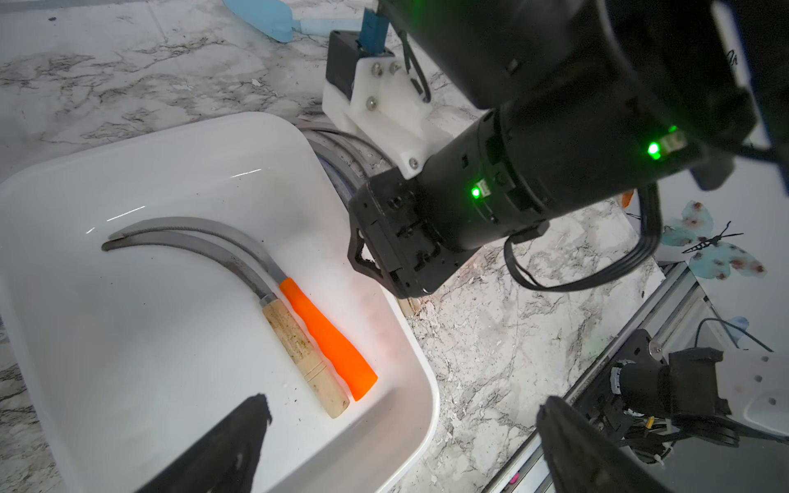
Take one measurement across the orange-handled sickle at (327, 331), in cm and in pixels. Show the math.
True size ≈ 14.4 cm
Edges: (290, 278), (368, 390)
Apparent size = √((368 - 290)² + (390 - 278)²) = 136 px
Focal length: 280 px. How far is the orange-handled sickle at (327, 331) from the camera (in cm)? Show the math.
Distance = focal length · true size / apparent size = 280 · 14.4 / 136 = 29.6 cm
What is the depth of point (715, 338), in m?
0.51
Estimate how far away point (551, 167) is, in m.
0.10
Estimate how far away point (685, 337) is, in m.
0.48
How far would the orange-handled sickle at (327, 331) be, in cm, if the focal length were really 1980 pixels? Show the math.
Distance = focal length · true size / apparent size = 1980 · 14.4 / 136 = 209.6 cm
